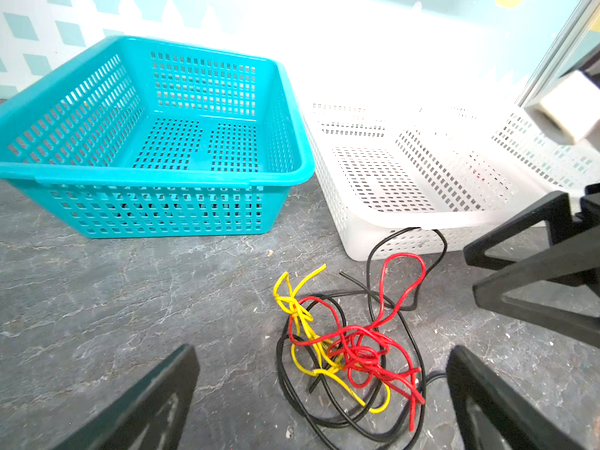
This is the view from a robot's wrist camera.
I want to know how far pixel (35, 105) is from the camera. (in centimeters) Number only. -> 24.8
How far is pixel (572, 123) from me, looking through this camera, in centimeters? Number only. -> 12.0
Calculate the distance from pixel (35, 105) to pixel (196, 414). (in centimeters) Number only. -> 28.9
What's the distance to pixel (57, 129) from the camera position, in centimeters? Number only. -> 27.1
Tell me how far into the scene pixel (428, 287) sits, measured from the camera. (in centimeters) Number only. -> 29.4
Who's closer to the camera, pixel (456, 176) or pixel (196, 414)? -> pixel (196, 414)
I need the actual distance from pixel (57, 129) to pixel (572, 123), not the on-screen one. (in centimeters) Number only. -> 41.5
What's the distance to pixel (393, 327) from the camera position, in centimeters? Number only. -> 25.5
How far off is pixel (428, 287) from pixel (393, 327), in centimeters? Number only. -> 7.6
